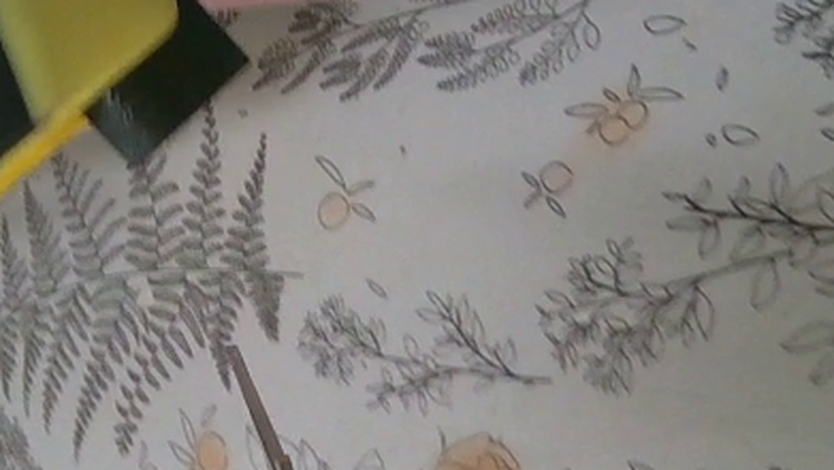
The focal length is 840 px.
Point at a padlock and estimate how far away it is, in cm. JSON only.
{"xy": [165, 88], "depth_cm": 15.9}
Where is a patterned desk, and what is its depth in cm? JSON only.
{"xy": [736, 302], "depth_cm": 12.7}
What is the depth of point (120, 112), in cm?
15.8
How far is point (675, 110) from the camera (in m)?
0.14
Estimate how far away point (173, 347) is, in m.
0.21
